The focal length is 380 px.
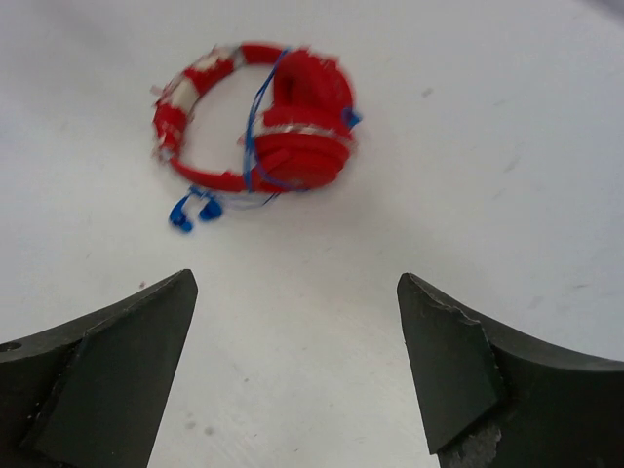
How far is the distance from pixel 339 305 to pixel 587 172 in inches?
10.76

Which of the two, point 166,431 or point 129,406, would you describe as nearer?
point 129,406

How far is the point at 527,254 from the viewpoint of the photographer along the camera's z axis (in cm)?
34.2

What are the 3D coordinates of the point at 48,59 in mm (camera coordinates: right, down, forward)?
(-287, -196, 411)

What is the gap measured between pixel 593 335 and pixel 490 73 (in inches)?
10.73

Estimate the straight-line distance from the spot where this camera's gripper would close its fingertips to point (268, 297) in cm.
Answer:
19.1

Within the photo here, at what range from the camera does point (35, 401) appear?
0.208 feet

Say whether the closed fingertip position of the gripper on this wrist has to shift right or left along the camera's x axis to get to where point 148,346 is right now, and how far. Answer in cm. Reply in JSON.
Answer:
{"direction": "left", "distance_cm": 4.0}

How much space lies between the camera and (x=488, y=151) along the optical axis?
1.221ft

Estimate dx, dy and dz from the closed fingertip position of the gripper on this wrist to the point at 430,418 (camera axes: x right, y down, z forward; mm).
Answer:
(42, 37, -35)

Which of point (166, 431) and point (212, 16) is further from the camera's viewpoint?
point (212, 16)

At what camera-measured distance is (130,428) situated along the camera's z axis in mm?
98

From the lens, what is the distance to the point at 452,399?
0.10m

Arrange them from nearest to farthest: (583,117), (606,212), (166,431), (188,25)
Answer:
(166,431), (606,212), (583,117), (188,25)

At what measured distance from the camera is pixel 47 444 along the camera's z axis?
6.9 centimetres

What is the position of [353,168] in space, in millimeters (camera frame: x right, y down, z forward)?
(40, -69, 369)

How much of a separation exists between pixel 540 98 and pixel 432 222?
183mm

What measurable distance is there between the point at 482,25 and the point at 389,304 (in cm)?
32.6

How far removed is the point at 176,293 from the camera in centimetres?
13.1

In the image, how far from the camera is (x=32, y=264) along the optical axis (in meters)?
0.34

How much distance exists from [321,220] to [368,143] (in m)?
0.09

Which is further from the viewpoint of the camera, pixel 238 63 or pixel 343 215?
pixel 238 63

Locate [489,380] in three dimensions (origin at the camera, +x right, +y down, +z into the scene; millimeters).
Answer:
(37, 29, 78)

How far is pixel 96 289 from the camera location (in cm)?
33.8

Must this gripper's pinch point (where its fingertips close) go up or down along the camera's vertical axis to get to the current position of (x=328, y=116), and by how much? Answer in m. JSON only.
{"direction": "up", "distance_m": 0.113}

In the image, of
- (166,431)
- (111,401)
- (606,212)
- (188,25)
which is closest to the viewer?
(111,401)

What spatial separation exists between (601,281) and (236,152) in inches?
13.97
